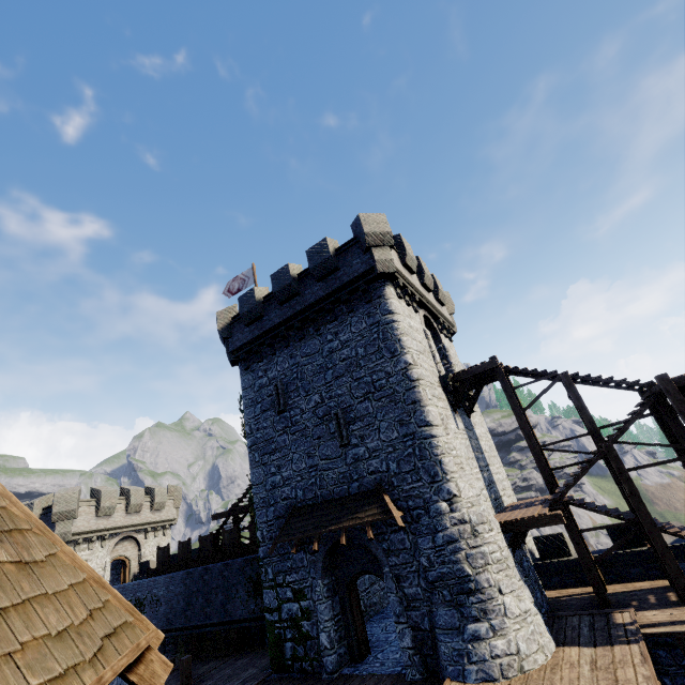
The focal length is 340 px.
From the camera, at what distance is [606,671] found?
8617 millimetres

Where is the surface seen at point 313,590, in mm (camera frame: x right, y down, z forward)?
(-1170, 9846, 13609)

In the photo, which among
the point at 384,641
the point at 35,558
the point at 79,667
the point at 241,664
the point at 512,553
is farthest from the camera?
the point at 241,664

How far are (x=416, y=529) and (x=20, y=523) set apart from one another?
11.5 m

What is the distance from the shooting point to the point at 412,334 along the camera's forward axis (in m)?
15.2

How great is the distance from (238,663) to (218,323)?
16.5 meters

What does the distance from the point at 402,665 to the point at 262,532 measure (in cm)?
733

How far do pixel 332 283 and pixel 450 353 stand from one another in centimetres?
810

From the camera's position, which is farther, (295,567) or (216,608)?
(216,608)

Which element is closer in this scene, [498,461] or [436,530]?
[436,530]

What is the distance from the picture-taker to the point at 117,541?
26.9 metres

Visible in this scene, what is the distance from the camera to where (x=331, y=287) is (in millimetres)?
16422

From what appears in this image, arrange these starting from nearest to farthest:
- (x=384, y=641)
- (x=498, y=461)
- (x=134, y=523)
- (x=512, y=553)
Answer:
(x=512, y=553) < (x=384, y=641) < (x=498, y=461) < (x=134, y=523)

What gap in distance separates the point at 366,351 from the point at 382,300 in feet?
7.87

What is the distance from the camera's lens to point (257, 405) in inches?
704

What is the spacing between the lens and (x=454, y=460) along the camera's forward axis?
1252cm

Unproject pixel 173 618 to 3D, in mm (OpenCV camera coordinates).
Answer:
(-9490, 15515, 19281)

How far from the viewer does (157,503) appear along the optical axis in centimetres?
3050

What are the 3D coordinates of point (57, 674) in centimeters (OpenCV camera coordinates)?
(-198, 231, 238)

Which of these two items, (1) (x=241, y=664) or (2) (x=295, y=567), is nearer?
(2) (x=295, y=567)

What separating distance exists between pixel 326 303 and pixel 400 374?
5127mm

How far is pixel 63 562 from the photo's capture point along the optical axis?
3410 millimetres

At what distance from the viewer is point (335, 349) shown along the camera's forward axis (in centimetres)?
1598
